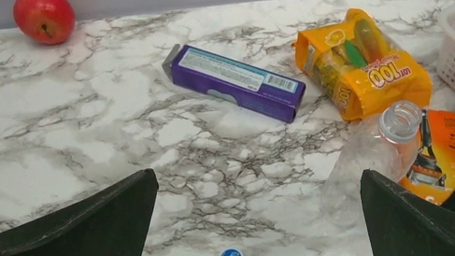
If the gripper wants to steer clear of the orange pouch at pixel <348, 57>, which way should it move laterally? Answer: Left.
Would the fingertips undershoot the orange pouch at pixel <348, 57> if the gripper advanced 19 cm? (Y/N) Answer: Y.
